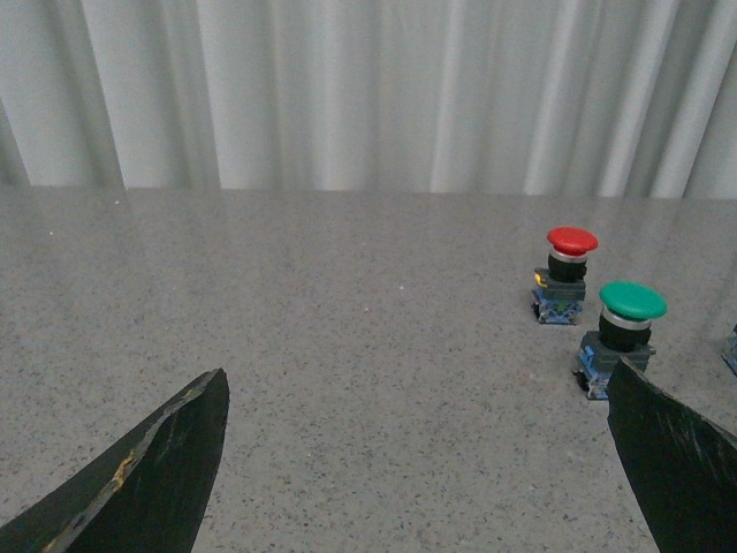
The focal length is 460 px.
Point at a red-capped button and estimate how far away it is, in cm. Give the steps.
Position in the image: (571, 241)
Edge pixels: (551, 241), (597, 241)
Size in the image = 597 - 551 = 46 px
Real size: about 3.5 cm
Depth = focal length * real size / size in the image = 460 * 3.5 / 46 = 35.0 cm
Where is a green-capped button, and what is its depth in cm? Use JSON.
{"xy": [630, 300], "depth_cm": 28.7}
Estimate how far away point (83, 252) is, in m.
0.501
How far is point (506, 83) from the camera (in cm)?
63.6
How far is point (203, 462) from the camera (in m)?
0.087
